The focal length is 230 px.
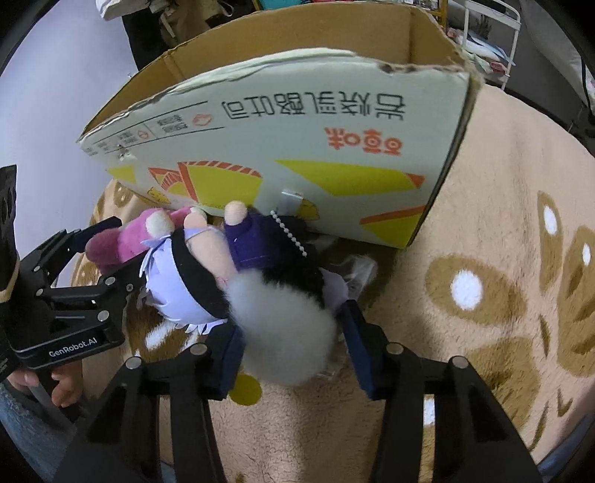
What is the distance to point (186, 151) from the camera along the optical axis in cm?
9.2

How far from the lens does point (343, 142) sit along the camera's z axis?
0.222 feet

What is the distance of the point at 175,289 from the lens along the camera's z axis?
0.108m

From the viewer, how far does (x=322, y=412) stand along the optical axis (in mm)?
115

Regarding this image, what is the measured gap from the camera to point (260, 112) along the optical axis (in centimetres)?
6.4

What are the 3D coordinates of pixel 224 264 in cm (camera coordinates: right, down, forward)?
(-3.8, 1.0, 11.6)

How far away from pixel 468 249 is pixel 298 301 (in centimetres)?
12.3

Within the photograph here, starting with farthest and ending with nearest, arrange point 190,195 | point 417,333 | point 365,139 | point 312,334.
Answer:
1. point 190,195
2. point 417,333
3. point 312,334
4. point 365,139

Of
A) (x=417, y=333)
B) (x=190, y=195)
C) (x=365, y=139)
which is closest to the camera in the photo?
(x=365, y=139)

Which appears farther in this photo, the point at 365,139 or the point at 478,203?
the point at 478,203

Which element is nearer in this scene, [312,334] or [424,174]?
[424,174]

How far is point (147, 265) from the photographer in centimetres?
11.2

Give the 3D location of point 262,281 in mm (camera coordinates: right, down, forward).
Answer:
(-15, 15, 100)

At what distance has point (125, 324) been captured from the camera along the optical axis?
171mm

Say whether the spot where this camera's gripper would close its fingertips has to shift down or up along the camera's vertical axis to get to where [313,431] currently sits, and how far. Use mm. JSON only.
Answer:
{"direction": "down", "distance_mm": 81}

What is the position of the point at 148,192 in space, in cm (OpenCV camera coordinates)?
(-12.2, -4.5, 15.8)

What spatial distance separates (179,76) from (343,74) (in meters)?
0.245

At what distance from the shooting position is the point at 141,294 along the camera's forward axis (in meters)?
0.174

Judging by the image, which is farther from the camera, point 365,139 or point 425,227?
point 425,227

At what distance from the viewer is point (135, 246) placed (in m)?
0.122

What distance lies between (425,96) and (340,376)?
141 millimetres

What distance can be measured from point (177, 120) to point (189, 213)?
0.081m

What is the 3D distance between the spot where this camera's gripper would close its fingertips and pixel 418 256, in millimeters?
83

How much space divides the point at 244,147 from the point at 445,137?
7.2cm

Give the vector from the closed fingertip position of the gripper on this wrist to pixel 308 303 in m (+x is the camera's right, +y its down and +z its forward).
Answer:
(0.004, -0.012, -0.031)

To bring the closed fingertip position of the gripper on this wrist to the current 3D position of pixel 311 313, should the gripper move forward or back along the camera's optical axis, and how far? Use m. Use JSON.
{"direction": "back", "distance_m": 0.033}

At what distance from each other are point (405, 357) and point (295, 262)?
0.227ft
